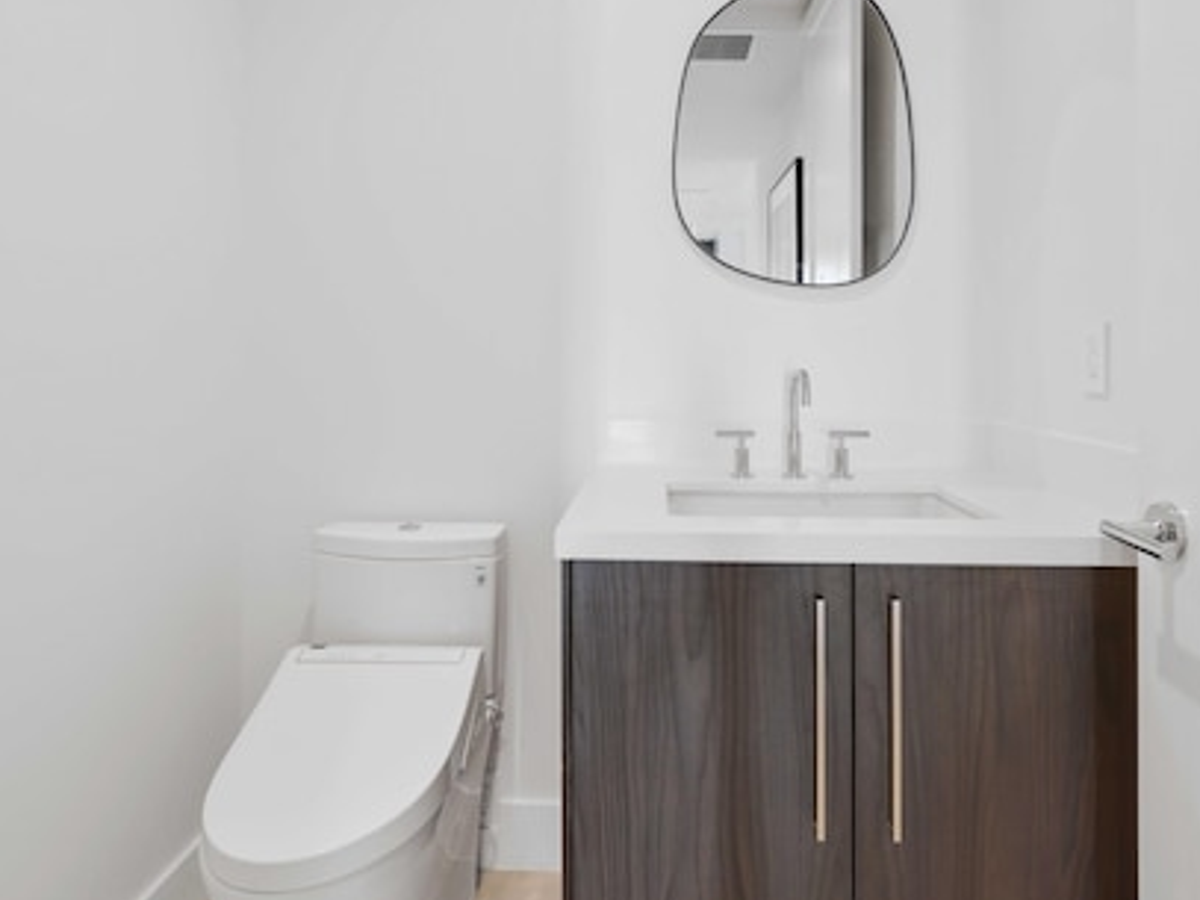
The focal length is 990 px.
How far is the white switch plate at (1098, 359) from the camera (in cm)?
154.4
